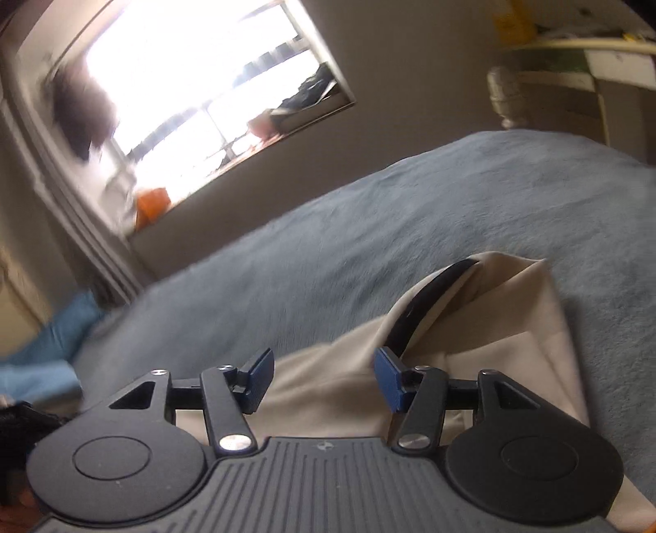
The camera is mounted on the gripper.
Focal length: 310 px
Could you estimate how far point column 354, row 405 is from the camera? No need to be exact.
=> 18 cm
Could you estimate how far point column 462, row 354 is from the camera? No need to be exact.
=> 17 cm
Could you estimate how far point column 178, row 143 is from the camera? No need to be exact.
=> 181 cm
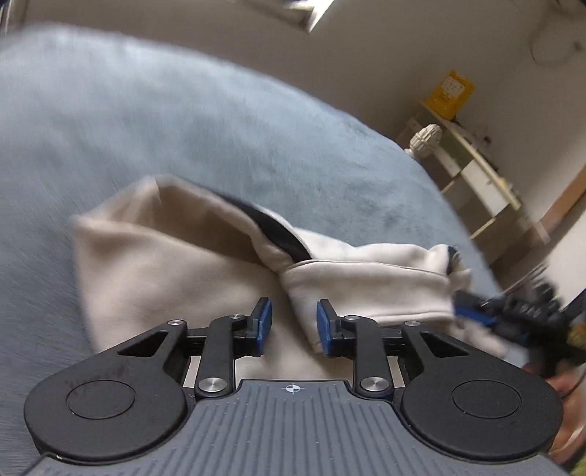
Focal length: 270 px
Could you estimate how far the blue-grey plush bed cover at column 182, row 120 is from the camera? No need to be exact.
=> 23 cm
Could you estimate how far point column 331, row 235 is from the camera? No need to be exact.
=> 25 cm
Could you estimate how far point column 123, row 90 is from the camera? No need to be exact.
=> 21 cm
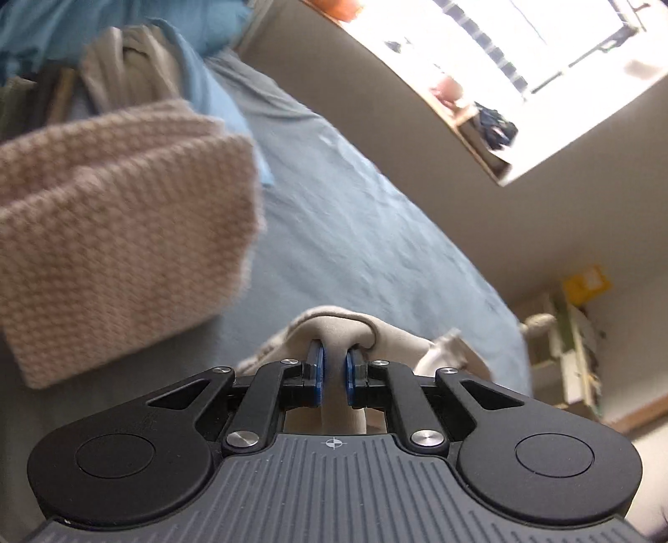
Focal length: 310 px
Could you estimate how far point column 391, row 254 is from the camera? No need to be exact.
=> 65 cm
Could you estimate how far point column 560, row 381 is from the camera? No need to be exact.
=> 123 cm
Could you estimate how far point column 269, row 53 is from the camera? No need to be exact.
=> 117 cm
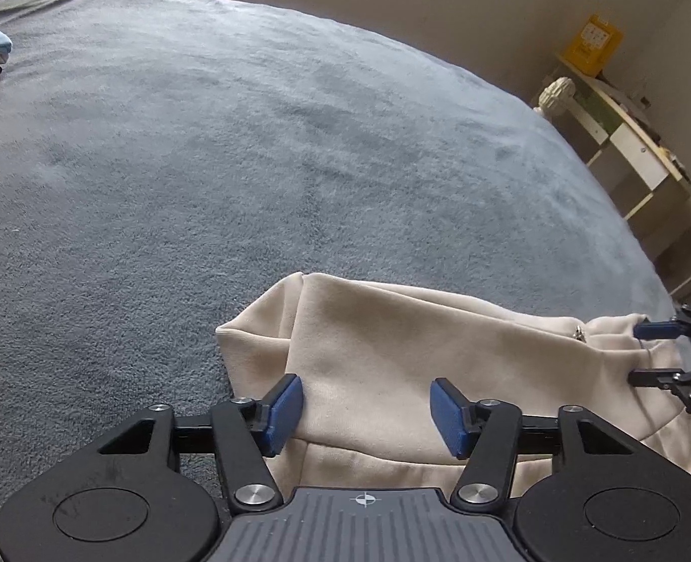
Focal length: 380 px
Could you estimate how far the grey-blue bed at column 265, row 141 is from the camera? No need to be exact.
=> 32 cm
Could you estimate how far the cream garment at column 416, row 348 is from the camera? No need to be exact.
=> 19 cm
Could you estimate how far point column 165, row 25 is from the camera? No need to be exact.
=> 40 cm
